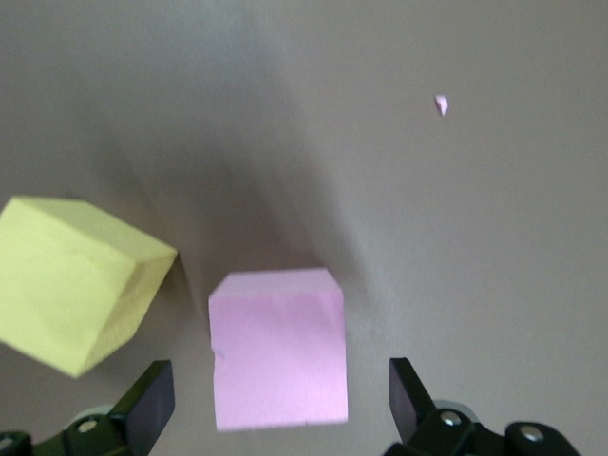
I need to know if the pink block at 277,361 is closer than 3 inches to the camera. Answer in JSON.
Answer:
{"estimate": false}
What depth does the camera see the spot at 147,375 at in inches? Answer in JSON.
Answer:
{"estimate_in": 5.3}
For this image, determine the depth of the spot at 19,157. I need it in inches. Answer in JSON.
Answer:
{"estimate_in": 8.3}
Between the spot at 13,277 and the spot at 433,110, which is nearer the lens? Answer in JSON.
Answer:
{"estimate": "spot at 13,277"}
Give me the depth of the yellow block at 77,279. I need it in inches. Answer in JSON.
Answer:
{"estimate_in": 6.4}
